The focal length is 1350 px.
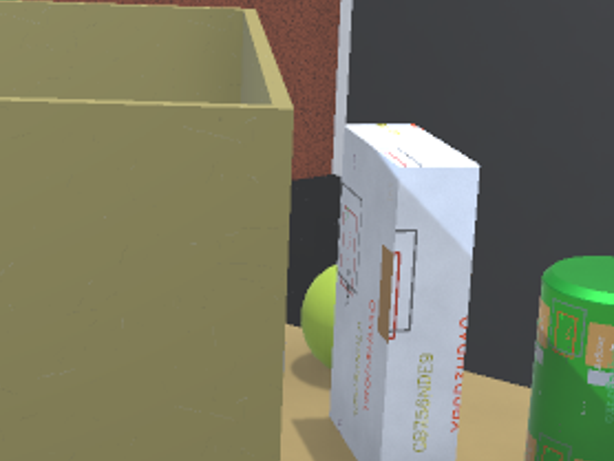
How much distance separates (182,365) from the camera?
44.6 centimetres

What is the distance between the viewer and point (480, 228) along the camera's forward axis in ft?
8.290

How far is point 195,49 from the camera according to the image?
2.334ft

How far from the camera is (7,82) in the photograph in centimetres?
70.8

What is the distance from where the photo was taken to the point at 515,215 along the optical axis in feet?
8.137

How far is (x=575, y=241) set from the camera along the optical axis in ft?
7.948

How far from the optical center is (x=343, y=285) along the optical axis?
28.01 inches

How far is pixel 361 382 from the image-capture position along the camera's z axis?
0.681m

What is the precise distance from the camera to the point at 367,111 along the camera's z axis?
261.8 cm
